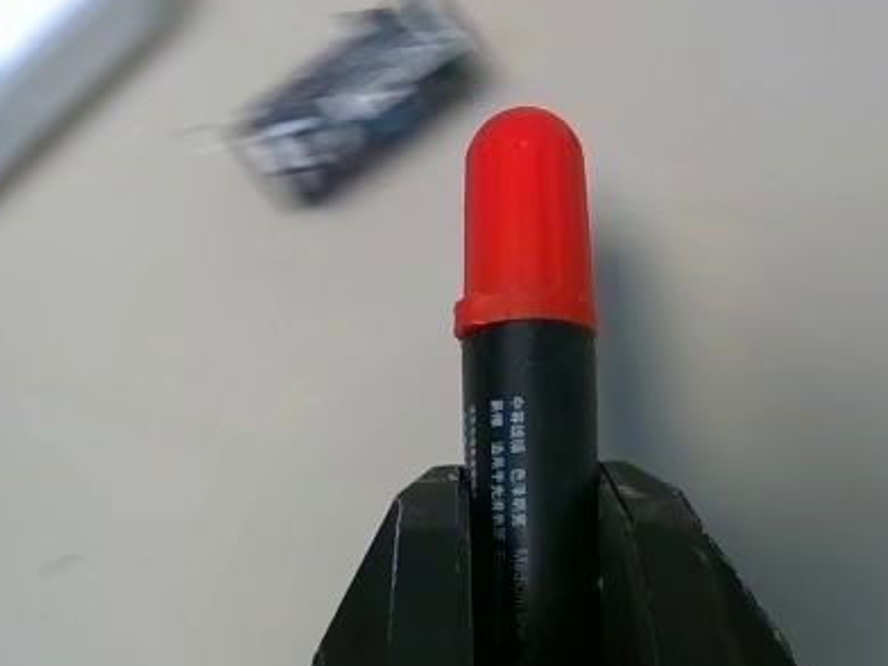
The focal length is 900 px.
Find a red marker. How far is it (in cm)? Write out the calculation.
Position in the image: (528, 241)
Endpoints: (471, 488), (595, 485)
Size in the image = √((595 − 471)² + (488 − 485)²) = 124 px
True size ≈ 1.5 cm
Depth = focal length × true size ÷ size in the image = 900 × 1.5 ÷ 124 = 10.9 cm
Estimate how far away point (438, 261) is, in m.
0.171
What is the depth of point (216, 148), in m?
0.174
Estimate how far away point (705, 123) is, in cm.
17.1
